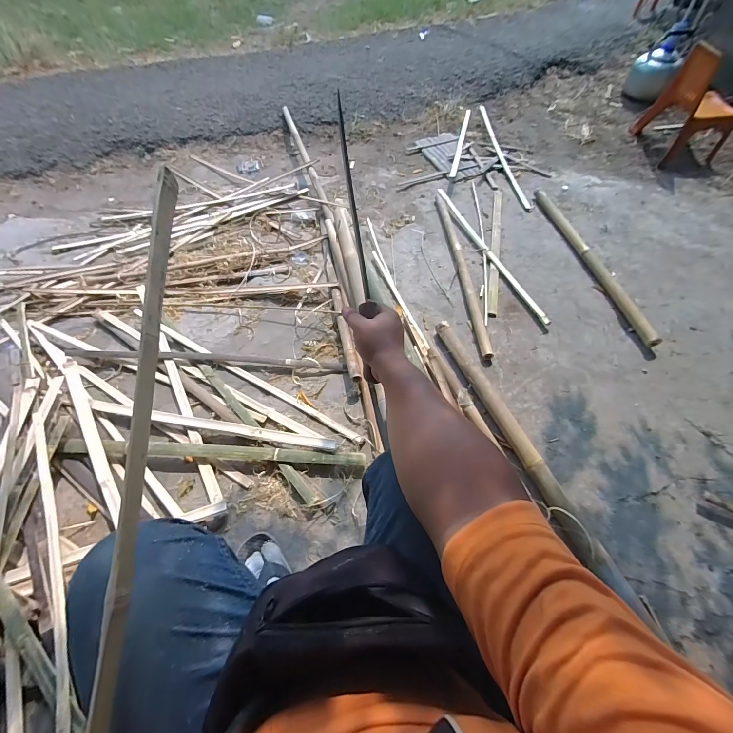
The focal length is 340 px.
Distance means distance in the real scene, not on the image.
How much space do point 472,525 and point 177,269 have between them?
1.407m

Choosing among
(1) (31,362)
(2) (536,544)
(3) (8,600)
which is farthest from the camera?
(1) (31,362)

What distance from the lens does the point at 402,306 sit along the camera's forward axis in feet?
3.962

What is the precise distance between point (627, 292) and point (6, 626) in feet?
6.299

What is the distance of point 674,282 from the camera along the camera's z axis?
136.0 centimetres

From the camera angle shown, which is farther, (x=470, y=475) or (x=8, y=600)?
(x=8, y=600)

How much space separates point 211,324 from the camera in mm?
1174

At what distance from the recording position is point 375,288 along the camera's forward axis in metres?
1.190

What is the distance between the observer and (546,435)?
95.9 cm

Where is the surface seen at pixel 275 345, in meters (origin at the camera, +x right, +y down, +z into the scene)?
(-0.295, -0.069, 1.102)

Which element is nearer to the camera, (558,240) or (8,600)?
(8,600)

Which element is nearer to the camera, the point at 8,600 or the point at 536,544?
the point at 536,544

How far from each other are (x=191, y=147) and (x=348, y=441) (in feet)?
6.599

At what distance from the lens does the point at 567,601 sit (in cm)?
23.1

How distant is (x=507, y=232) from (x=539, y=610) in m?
1.561

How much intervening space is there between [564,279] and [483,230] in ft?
1.318

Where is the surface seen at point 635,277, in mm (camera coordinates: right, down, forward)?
(1055, -351, 1329)

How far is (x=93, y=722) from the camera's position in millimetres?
314

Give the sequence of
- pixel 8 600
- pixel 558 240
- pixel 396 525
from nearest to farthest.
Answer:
1. pixel 396 525
2. pixel 8 600
3. pixel 558 240

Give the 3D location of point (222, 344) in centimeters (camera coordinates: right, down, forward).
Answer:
(-47.5, -7.3, 112.2)

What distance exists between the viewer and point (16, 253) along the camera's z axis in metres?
1.442

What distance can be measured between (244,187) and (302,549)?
66.27 inches

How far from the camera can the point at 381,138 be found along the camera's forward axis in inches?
82.28
